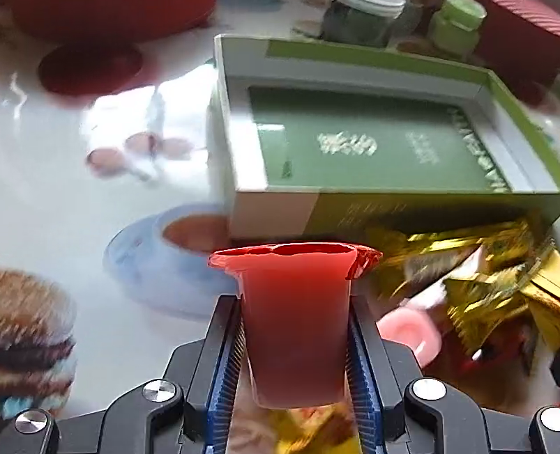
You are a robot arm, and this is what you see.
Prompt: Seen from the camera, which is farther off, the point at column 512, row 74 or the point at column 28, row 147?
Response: point at column 512, row 74

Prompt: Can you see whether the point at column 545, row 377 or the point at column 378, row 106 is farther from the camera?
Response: point at column 378, row 106

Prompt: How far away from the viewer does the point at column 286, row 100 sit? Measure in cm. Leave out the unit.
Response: 29.6

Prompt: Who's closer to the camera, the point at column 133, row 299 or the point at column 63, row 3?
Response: point at column 133, row 299

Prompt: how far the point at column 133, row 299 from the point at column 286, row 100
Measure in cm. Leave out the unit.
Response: 18.0

